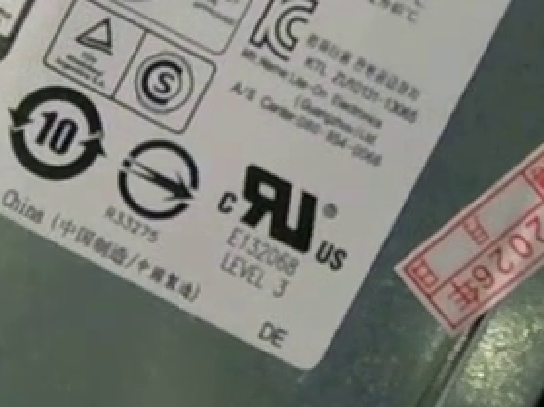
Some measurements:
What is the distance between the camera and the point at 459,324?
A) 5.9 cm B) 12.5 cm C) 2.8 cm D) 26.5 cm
A
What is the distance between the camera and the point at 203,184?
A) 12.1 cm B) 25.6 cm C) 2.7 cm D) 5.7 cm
D
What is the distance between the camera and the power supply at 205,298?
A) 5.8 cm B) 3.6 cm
A
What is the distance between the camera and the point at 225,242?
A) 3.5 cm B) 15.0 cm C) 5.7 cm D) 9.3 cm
C
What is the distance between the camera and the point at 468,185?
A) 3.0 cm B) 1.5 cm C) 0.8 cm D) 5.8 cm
D
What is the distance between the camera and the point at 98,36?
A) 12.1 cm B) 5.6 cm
B
